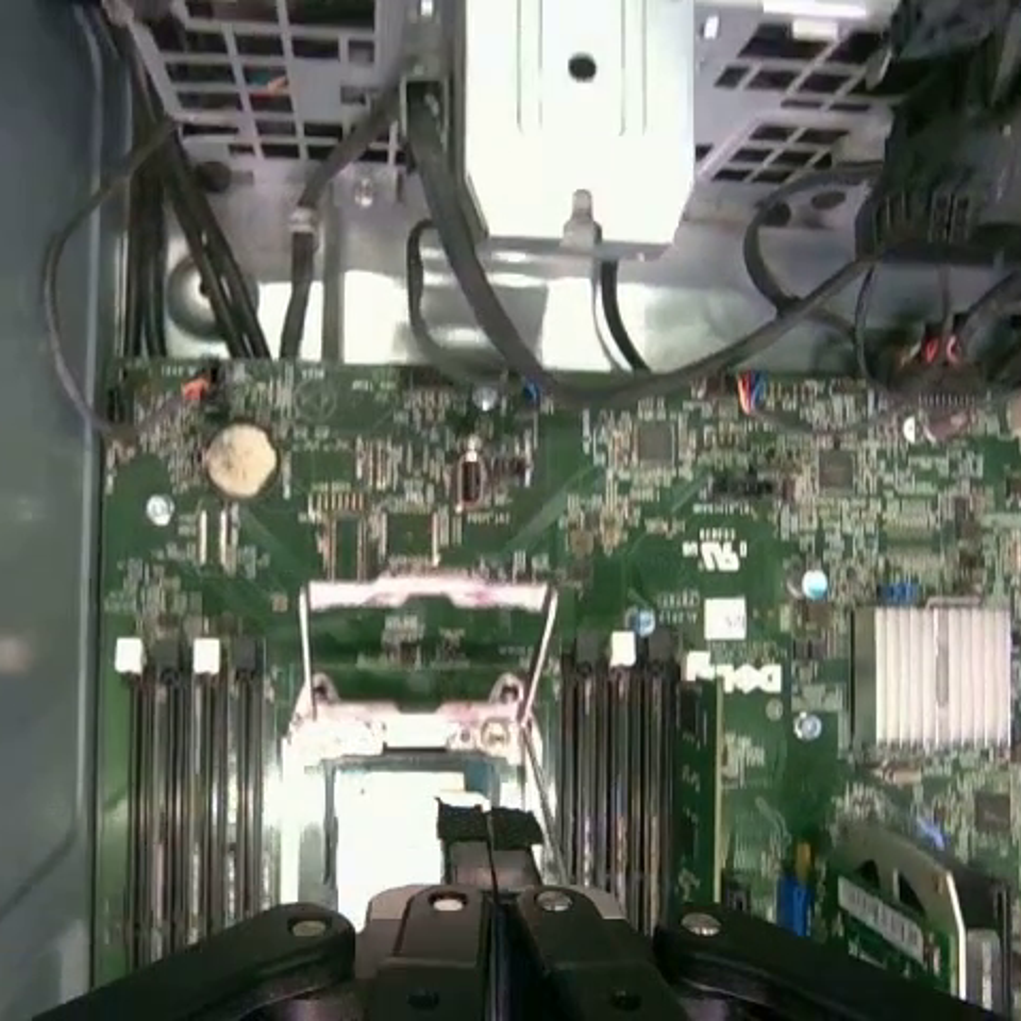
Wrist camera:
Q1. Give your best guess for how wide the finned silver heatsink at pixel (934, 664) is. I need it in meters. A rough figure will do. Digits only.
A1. 0.05

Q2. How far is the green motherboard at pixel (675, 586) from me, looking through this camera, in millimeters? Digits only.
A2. 256

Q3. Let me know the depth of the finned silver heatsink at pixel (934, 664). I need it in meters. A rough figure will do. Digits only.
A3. 0.25

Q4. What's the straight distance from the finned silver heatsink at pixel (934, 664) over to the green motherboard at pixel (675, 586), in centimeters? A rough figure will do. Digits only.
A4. 8

